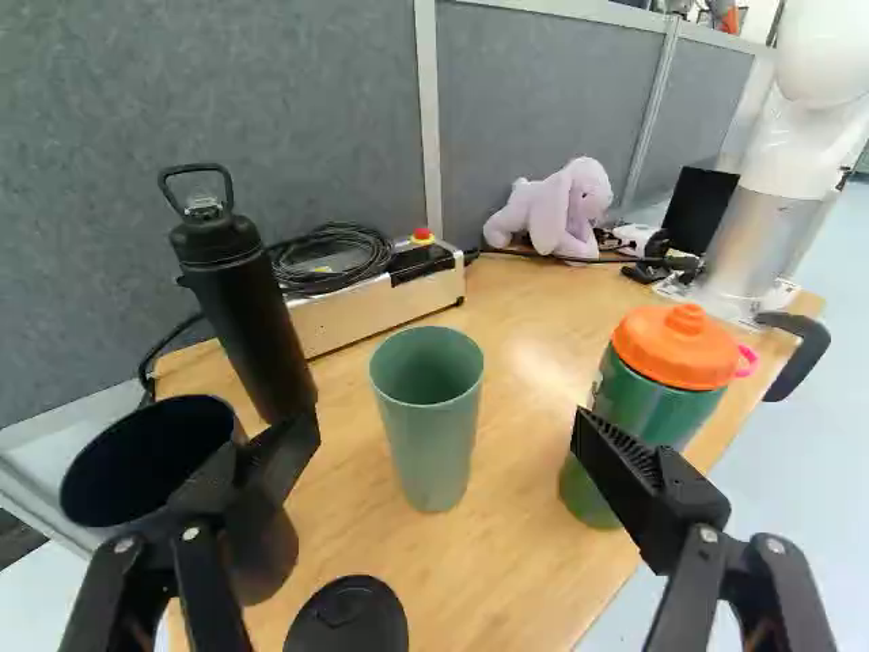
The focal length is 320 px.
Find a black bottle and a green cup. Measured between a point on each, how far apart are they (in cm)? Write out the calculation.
Black bottle: at (219, 247), depth: about 27.5 cm
Green cup: at (427, 370), depth: about 29.9 cm
Difference across the image: about 20.6 cm
Depth difference = 29.9 - 27.5 = 2.4 cm
Total distance = sqrt(difference across the image^2 + depth difference^2) = sqrt(20.6^2 + 2.4^2) = 20.7 cm
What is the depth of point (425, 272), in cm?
52.8
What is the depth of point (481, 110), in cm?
67.2
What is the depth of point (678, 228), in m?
1.166
